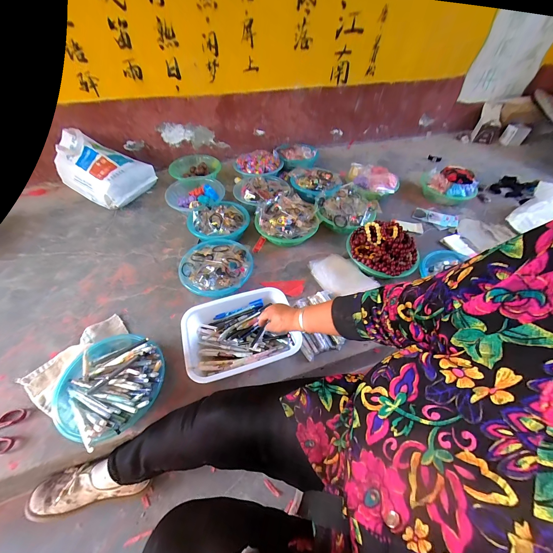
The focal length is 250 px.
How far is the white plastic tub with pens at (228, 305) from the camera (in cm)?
66.6
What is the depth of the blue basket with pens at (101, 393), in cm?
56.3
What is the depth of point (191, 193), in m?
1.04
